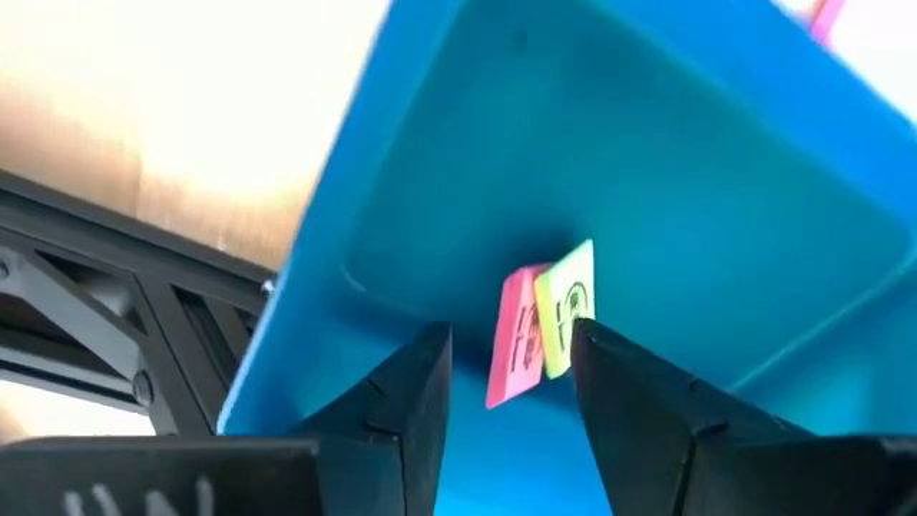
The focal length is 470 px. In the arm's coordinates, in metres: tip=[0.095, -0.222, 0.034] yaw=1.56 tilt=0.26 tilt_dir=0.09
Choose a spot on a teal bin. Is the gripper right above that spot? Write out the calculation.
Teal bin: pixel (688, 187)
Going straight down, the gripper lands at: (489, 233)
Offset right in the picture ≈ 0.061 m
Offset up in the picture ≈ 0.016 m
Picture right, in the arm's axes = (cos(yaw), sin(yaw)) = (cos(1.56), sin(1.56)) = (0.011, 1.000)
Picture up, in the arm's axes = (-sin(yaw), cos(yaw)) = (-1.000, 0.011)
Move = offset right × picture right + offset up × picture up = 0.061 × (0.011, 1.000) + 0.016 × (-1.000, 0.011) = (-0.015, 0.061) m
Goal = tip + move = (0.095, -0.222) + (-0.015, 0.061) = (0.080, -0.161) m
Distance to move = √((-0.015)² + 0.061²) = 0.063 m
Lined up (within 0.02 m)? 0.063 ≥ 0.02, so no
